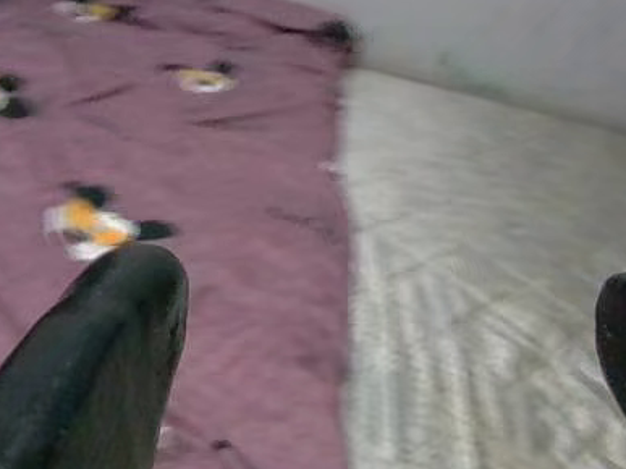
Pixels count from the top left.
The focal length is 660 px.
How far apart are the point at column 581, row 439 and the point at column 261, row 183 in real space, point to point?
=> 48.2 centimeters.
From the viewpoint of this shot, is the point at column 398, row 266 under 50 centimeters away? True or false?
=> False.
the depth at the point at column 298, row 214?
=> 81.3 centimeters.
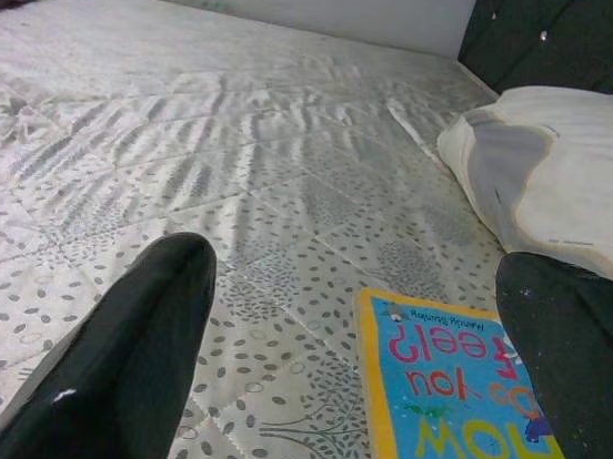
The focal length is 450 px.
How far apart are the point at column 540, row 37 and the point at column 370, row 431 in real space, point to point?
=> 99.9 centimeters.
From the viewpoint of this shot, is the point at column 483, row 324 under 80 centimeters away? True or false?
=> True.
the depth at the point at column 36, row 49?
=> 77.7 centimeters.
